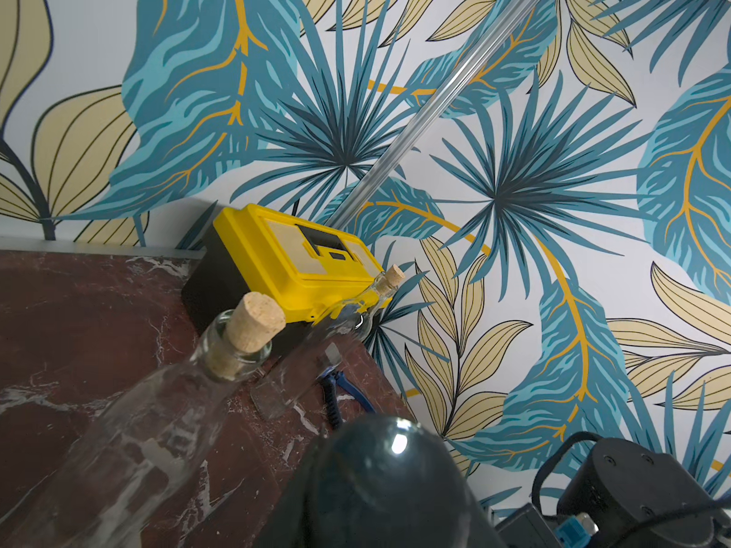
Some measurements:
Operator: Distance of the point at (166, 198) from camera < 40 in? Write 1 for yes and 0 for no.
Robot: 1
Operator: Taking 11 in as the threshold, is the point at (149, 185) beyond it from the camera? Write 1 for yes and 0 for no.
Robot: 1
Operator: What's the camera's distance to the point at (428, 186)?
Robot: 29.9 in
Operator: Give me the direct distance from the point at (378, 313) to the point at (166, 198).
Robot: 20.6 in
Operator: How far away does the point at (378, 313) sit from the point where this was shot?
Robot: 32.3 in
